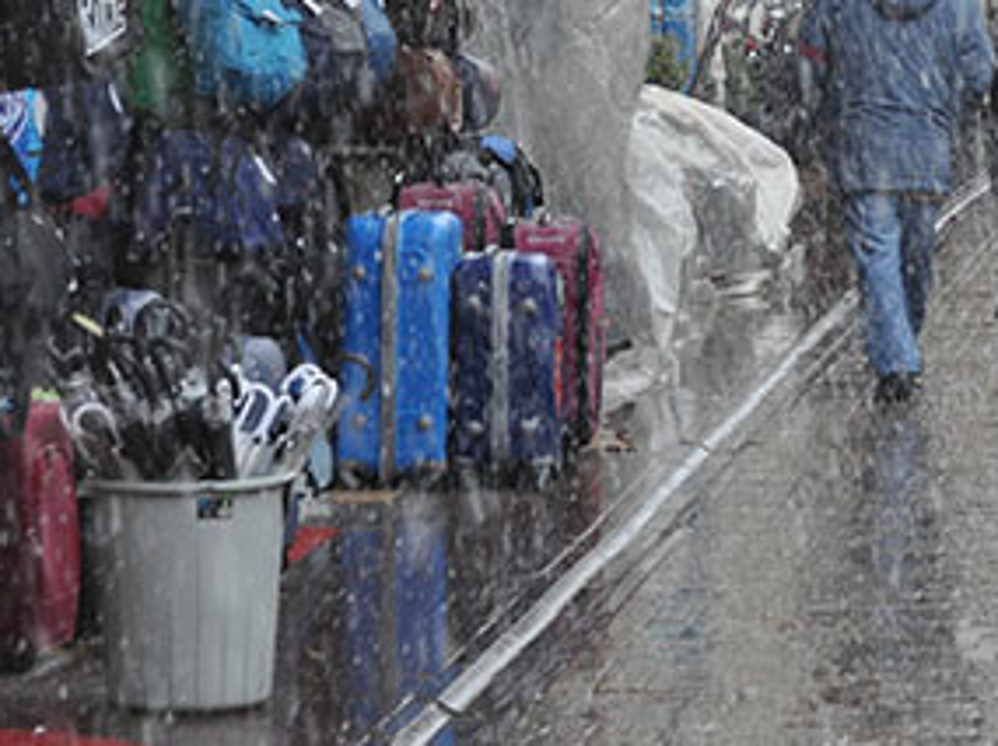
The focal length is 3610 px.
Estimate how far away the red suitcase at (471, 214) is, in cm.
1095.3
